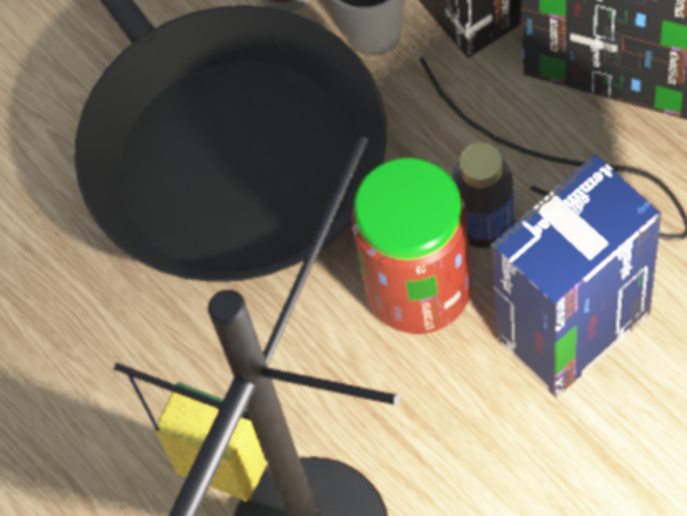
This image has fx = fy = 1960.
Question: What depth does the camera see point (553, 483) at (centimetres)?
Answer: roughly 140 centimeters

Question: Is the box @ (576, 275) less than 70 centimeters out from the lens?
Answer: no

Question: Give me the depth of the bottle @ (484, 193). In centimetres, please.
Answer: roughly 141 centimeters

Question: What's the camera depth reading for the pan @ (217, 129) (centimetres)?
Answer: roughly 155 centimeters

